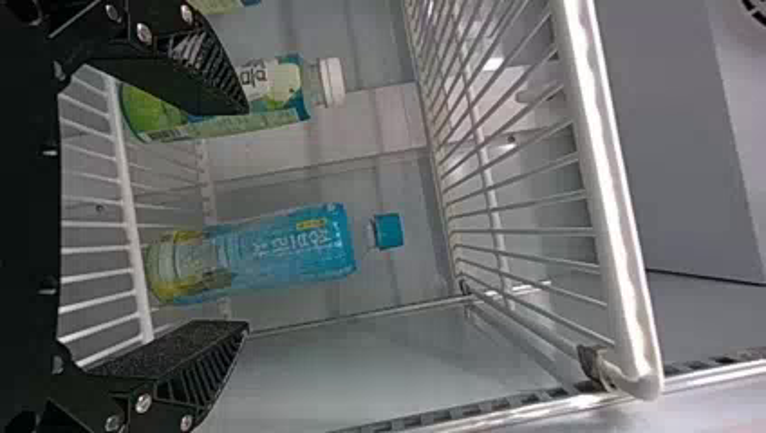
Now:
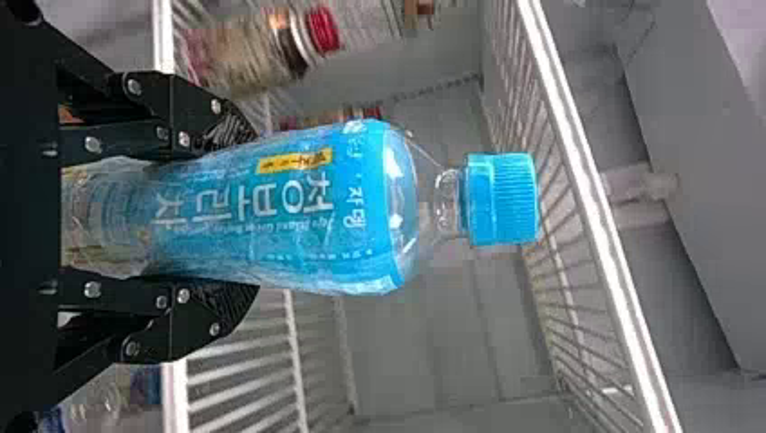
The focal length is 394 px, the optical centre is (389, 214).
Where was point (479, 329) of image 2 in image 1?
hidden
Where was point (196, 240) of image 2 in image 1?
moved
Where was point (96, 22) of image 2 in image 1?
out of view
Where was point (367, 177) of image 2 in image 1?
moved
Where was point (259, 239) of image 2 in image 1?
moved
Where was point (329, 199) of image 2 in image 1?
moved
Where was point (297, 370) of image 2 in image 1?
[138, 269]
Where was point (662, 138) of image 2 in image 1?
hidden
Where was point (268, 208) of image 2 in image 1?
moved
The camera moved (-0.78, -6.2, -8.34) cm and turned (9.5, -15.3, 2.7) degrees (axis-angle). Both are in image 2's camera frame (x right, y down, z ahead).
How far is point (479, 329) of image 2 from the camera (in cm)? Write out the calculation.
Match in image 1: hidden, so can't triangulate
Estimated depth ≈ 54.9 cm
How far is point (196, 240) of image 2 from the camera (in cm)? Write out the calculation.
Match in image 1: it moved, so can't triangulate
Estimated depth ≈ 13.4 cm
